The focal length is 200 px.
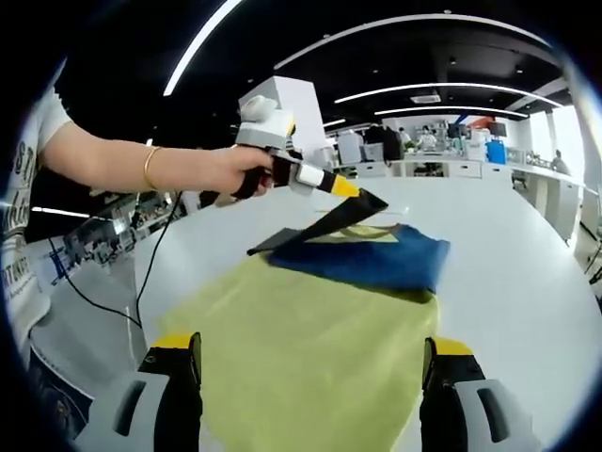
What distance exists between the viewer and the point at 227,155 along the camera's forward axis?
20.5cm

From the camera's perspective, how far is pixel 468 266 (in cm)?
21.9

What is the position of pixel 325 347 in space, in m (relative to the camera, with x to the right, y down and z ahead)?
(0.017, 0.102, 0.178)

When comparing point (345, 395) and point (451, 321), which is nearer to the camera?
point (345, 395)

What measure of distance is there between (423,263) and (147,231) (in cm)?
533.5

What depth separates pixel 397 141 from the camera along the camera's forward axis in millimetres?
1926

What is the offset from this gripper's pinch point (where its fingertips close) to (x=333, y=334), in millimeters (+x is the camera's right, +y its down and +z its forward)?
(14, 38, 62)

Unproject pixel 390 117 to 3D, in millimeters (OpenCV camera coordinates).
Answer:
(2452, -3802, 4743)

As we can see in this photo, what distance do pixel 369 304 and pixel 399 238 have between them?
16.7cm

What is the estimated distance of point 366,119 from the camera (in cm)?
490.4

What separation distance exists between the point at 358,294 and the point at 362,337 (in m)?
0.068

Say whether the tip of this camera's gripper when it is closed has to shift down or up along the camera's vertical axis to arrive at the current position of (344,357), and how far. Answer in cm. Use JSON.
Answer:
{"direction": "down", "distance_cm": 5.0}

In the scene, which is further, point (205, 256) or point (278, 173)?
point (205, 256)

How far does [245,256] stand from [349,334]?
1.013 ft

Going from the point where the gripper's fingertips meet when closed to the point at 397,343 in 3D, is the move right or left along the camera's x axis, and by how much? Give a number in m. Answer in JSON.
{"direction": "right", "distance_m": 0.072}

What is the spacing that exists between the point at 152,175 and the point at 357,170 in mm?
2442

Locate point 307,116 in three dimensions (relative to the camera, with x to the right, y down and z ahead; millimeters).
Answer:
(-35, -2140, 2855)

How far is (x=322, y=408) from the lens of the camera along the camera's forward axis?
0.118 meters

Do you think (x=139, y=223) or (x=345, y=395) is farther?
(x=139, y=223)

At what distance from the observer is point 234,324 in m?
0.231

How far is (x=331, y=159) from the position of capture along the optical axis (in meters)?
2.582

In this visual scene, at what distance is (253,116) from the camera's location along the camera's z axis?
201mm

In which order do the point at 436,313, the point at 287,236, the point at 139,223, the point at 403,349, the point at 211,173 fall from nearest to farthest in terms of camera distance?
the point at 403,349, the point at 436,313, the point at 211,173, the point at 287,236, the point at 139,223

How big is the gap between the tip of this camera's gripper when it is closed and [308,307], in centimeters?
11.3

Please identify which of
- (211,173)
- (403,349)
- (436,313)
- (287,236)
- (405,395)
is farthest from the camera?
(287,236)

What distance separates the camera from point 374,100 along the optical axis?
425.5 centimetres

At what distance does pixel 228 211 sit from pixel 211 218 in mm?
108
